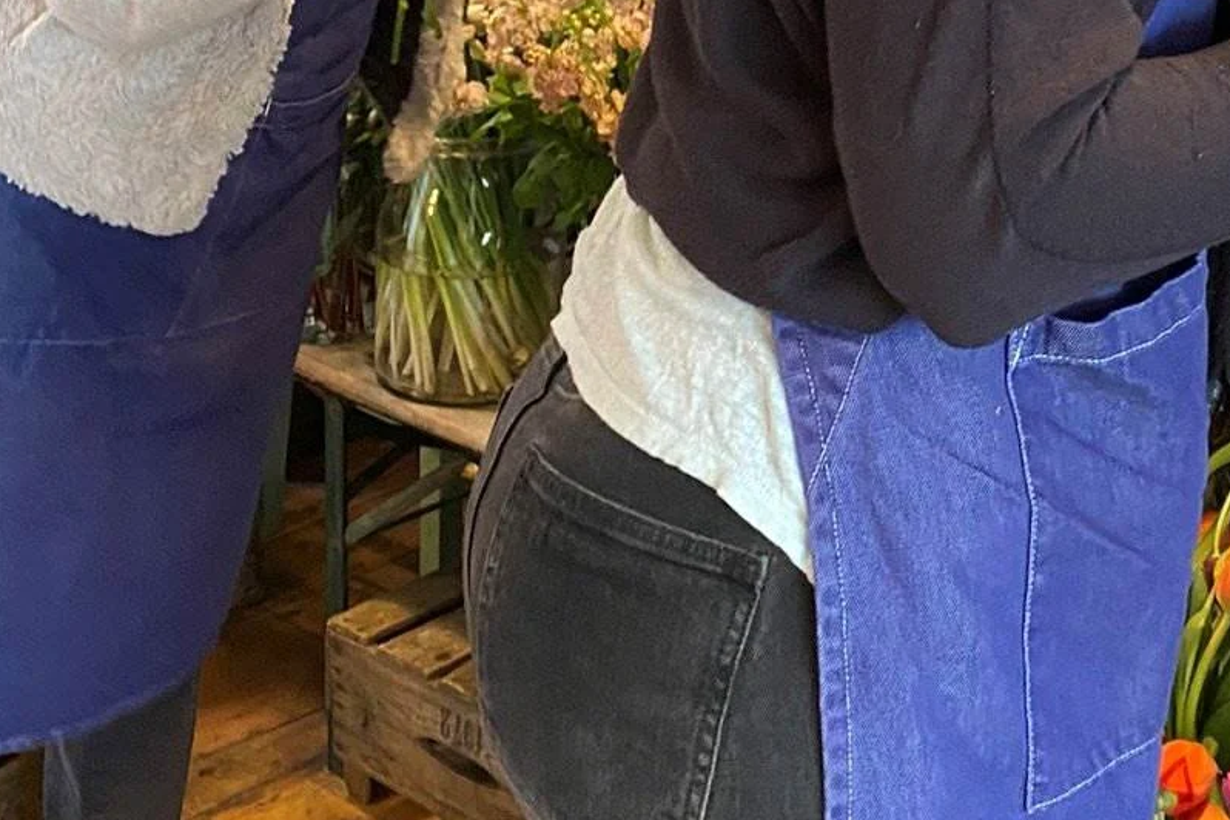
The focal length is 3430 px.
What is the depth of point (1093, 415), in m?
1.56
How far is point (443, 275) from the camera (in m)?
2.58
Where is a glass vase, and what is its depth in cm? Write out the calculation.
Location: (455, 282)
Edge pixels: (455, 401), (458, 142)
Size in the image = √((458 − 455)² + (401 − 142)²) = 259 px
Actual size ≈ 19.5 cm
Distance = focal length × actual size ÷ size in the image = 3430 × 19.5 ÷ 259 = 258.2 cm
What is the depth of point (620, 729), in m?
1.53
